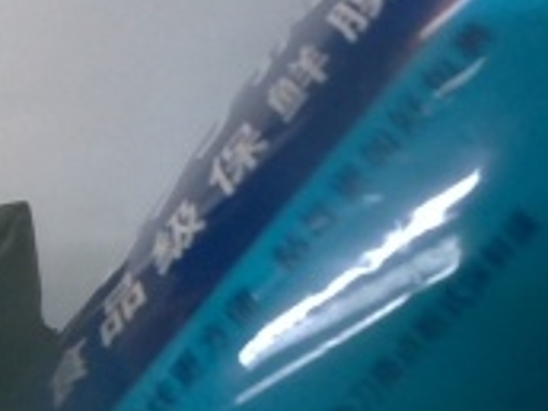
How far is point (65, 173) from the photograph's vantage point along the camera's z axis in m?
0.12

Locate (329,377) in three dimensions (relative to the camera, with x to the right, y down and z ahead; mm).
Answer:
(5, 14, 56)

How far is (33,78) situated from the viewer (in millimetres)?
123

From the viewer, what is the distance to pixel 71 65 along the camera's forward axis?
0.396 ft

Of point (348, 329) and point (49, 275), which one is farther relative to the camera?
point (49, 275)

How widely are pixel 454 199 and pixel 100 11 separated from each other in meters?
0.09

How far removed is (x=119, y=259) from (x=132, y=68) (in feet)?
0.11

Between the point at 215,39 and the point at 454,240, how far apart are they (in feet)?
0.23

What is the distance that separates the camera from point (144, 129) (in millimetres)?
117

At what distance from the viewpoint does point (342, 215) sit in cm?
5.6

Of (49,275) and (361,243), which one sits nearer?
(361,243)

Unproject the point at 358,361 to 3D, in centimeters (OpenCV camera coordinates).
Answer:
(0.7, 1.2, 5.5)

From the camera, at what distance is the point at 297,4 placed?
0.361 feet

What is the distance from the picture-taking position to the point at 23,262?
0.290 feet

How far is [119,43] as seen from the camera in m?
0.12

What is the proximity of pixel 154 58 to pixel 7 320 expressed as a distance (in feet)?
0.17

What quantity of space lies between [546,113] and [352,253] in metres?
0.02

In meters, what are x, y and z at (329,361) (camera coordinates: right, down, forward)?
(0.005, 0.012, 0.055)

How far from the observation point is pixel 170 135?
0.379 feet
